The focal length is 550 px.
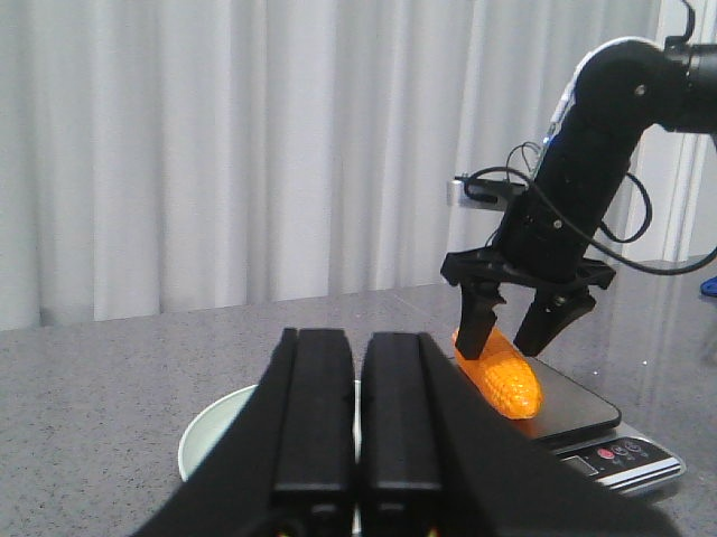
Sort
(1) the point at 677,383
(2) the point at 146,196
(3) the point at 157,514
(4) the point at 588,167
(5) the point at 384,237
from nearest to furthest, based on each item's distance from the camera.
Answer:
(3) the point at 157,514
(4) the point at 588,167
(1) the point at 677,383
(2) the point at 146,196
(5) the point at 384,237

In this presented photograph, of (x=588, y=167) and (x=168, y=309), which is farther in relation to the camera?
(x=168, y=309)

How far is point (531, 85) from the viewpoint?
905mm

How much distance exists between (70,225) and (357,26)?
0.466 meters

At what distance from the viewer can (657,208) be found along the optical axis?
3.759 ft

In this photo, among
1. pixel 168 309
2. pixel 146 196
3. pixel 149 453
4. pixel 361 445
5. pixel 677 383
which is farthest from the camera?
pixel 168 309

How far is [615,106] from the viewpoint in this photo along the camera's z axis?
0.360m

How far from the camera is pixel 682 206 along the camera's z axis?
1154 mm

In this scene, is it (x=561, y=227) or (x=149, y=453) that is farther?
(x=149, y=453)

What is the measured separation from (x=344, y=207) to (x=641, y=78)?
1.769 feet

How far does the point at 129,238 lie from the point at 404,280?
1.400 ft

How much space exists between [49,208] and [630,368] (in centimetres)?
71.3

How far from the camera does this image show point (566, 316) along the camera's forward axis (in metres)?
0.440

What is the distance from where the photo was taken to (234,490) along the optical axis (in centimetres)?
6.7

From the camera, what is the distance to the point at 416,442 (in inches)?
3.26

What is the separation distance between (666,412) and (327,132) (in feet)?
1.723

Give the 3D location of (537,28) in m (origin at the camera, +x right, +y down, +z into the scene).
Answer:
(0.288, -0.349, 0.897)

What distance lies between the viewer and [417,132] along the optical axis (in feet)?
2.772

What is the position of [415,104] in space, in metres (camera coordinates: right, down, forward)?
(0.084, -0.210, 0.830)

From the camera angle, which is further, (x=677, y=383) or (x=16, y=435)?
(x=677, y=383)

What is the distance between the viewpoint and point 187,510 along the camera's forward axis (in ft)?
0.206

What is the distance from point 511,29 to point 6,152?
0.729 meters

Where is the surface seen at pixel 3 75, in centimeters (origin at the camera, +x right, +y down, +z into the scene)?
(-39.9, -18.9, 62.1)
